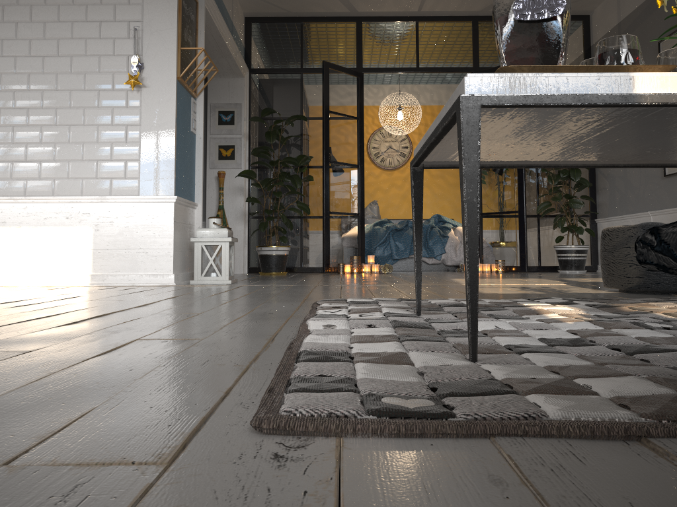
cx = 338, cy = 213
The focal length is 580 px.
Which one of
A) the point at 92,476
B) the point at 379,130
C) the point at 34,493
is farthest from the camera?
the point at 379,130

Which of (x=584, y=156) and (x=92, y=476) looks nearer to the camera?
(x=92, y=476)

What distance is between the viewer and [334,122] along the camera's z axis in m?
6.44

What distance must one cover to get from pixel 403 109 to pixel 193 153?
4.76m

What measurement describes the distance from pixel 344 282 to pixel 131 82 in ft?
6.61

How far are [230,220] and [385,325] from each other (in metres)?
5.31

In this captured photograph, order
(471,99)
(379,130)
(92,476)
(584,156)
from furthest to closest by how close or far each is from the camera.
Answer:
1. (379,130)
2. (584,156)
3. (471,99)
4. (92,476)

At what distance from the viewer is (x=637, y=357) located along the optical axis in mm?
1030

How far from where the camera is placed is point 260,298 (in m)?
2.70

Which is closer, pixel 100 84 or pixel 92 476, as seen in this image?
pixel 92 476

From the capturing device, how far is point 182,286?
380 cm

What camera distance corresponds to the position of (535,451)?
0.57 metres

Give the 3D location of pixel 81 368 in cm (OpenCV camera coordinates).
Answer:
(-44, 27, 101)

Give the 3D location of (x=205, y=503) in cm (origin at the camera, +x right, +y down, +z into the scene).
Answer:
(-10, 23, 45)

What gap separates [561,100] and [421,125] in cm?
861

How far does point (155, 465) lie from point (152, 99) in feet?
12.2

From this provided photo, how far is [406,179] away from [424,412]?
8847mm

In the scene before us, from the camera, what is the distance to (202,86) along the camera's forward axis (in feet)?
14.9

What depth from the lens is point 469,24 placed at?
6858 millimetres

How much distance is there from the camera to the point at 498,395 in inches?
28.7

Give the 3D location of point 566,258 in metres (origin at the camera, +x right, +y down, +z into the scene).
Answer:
(2.40, 0.47, 6.16)

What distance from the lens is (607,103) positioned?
1.00 meters
